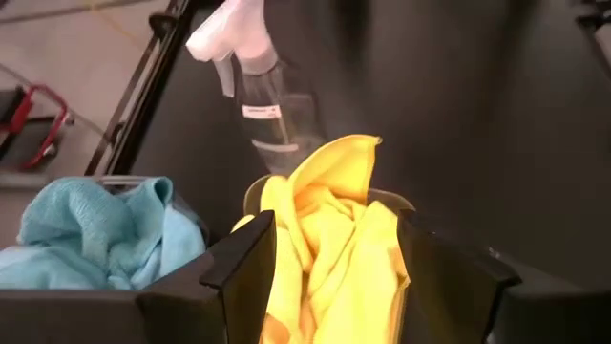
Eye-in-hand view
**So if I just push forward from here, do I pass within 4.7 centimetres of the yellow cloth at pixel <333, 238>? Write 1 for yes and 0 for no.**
0

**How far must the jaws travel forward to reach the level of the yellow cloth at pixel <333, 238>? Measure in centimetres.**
around 14.4 centimetres

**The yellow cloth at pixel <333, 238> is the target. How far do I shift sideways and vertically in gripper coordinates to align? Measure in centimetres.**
right by 1.2 centimetres / down by 9.2 centimetres

